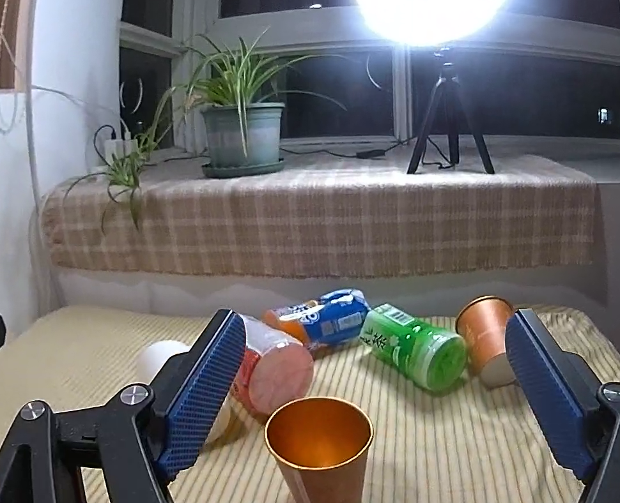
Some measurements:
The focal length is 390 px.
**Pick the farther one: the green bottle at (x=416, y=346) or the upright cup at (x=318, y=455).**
green bottle

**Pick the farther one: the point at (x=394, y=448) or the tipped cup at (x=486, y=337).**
tipped cup at (x=486, y=337)

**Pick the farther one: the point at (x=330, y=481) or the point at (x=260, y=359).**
point at (x=260, y=359)

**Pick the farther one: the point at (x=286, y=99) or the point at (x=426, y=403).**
point at (x=286, y=99)

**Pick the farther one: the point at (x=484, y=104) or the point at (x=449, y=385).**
point at (x=484, y=104)

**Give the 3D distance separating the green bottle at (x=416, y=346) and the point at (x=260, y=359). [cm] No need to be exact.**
15

